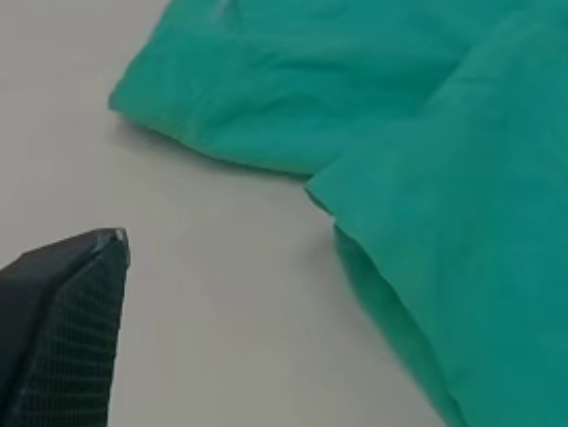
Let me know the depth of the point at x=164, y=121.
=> 9.8 inches
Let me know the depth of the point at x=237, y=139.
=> 9.6 inches
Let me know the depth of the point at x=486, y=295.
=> 7.2 inches
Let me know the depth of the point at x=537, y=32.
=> 9.5 inches
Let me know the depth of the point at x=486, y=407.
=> 6.4 inches
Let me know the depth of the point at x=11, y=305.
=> 3.0 inches
